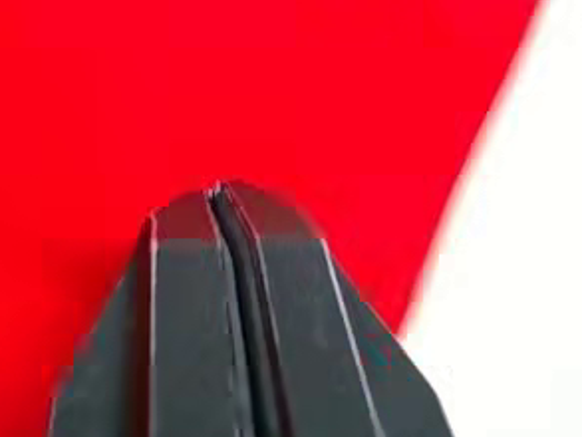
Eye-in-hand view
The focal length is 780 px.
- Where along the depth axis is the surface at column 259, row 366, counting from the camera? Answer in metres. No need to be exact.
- roughly 0.06m
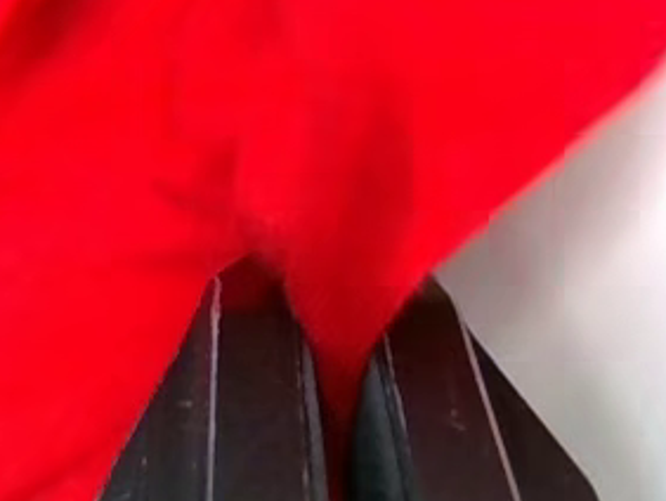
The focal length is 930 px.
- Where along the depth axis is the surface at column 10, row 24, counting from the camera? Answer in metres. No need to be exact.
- roughly 0.11m
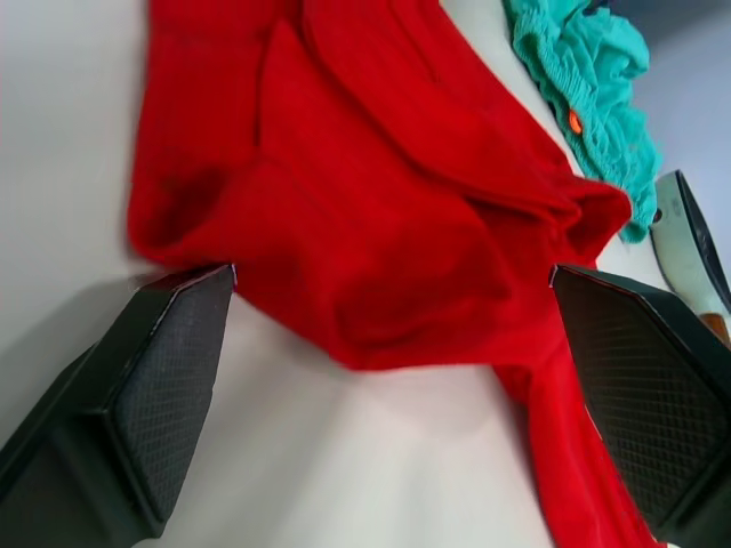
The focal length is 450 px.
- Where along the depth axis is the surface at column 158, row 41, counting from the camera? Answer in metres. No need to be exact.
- roughly 0.11m
